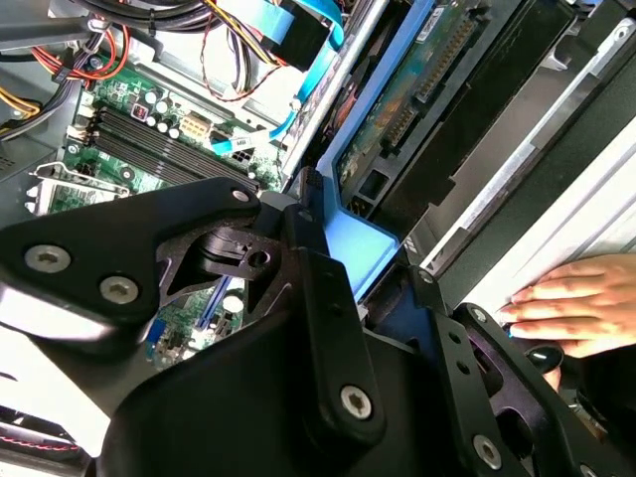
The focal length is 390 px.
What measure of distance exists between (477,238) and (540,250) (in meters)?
0.26

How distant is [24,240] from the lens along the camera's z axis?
65 mm

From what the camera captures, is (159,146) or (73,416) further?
(159,146)

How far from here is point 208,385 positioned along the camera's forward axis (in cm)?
6.3

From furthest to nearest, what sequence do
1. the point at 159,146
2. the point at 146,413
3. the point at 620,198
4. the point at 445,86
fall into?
the point at 620,198, the point at 159,146, the point at 445,86, the point at 146,413

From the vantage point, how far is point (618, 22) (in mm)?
138

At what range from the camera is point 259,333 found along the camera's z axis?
0.08m

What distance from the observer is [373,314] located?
5.08 inches

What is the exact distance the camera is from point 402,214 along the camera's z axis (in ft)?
0.47

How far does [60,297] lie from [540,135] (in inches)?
6.78

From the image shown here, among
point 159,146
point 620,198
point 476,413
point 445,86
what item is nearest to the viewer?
point 476,413

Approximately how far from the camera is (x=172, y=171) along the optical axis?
1.049 feet

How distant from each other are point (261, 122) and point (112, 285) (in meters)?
0.27

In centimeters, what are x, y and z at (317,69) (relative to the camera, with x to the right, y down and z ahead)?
(0.0, -9.7, 22.7)

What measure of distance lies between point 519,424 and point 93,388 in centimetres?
9.5

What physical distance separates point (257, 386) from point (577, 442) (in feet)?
0.24

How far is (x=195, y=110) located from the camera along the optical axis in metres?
0.30

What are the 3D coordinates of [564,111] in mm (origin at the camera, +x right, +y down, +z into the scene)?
(98, -49, 153)

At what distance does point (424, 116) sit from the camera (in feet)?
0.43

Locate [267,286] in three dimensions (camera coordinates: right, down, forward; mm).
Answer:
(-14, 15, 114)

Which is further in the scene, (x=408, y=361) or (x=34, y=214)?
(x=34, y=214)

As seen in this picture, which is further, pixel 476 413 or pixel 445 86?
pixel 445 86

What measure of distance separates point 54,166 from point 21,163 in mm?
21
